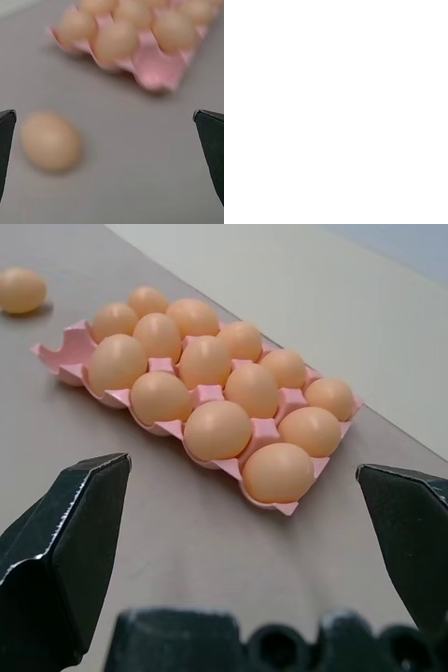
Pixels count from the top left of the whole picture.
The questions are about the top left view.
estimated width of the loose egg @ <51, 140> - 51 millimetres
